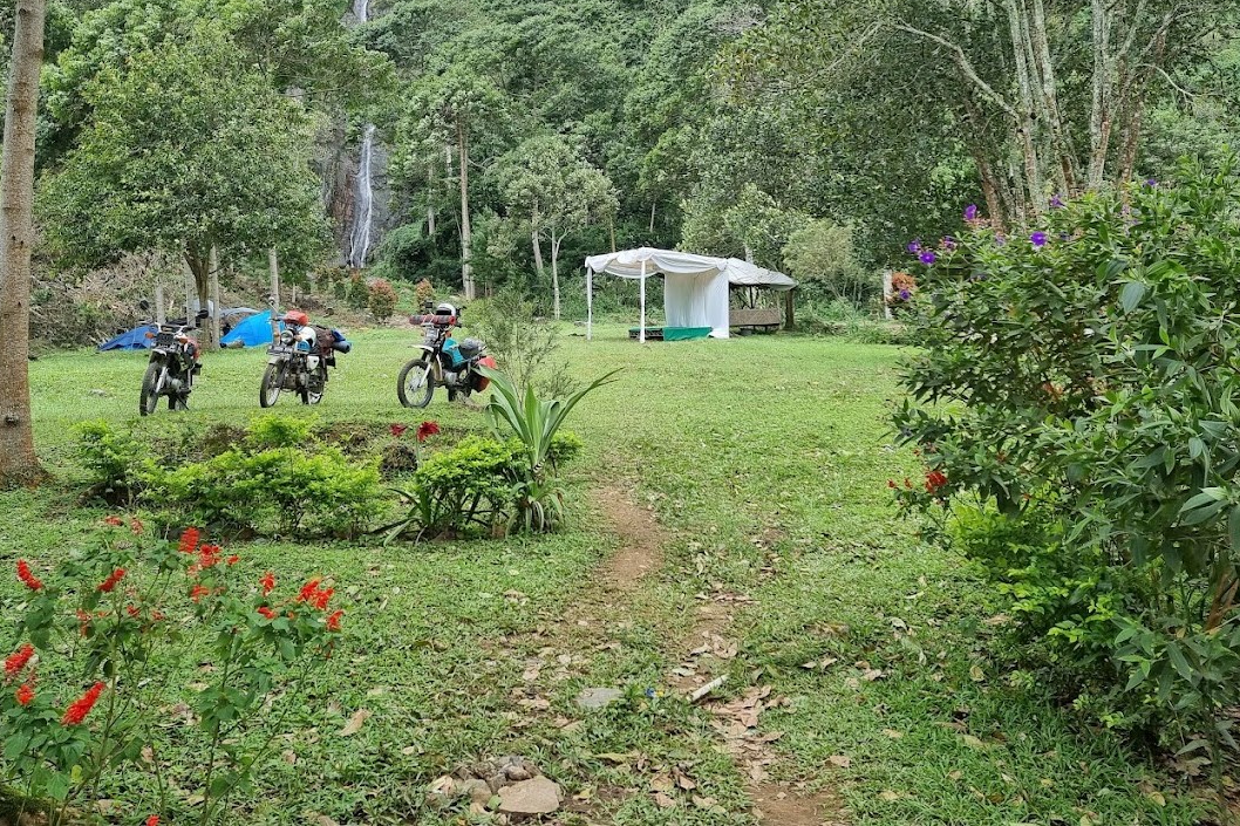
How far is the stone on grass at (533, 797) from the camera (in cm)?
236.3
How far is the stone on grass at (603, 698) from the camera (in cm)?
298.8
